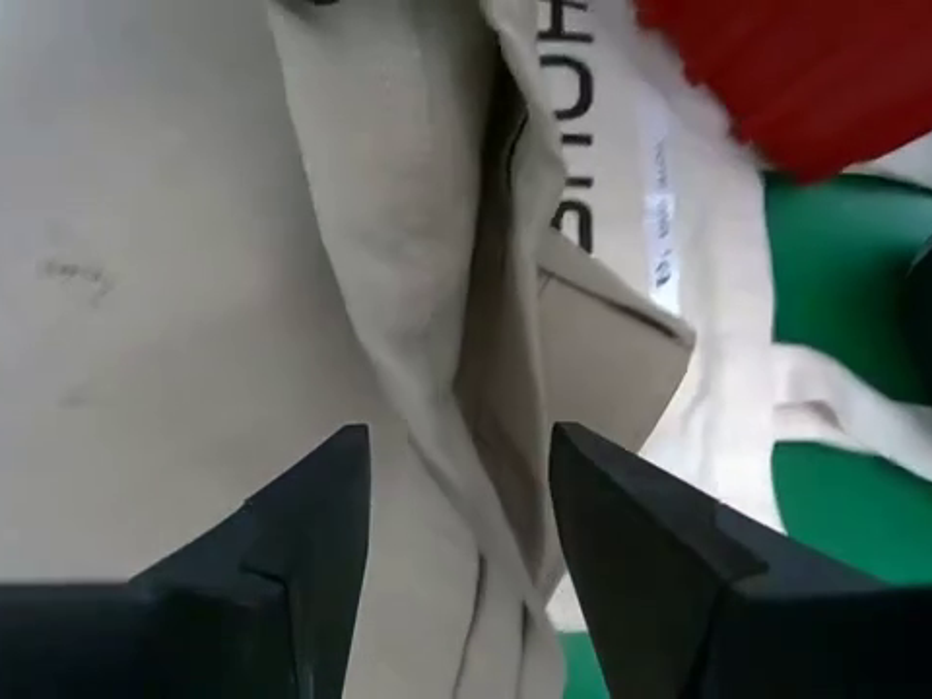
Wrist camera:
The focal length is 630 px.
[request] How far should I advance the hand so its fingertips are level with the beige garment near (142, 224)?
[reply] The beige garment near (142, 224) is 0.105 m ahead.
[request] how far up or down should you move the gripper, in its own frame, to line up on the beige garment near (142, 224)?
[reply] Go 0.023 m up.
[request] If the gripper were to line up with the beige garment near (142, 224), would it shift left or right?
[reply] My answer: left.
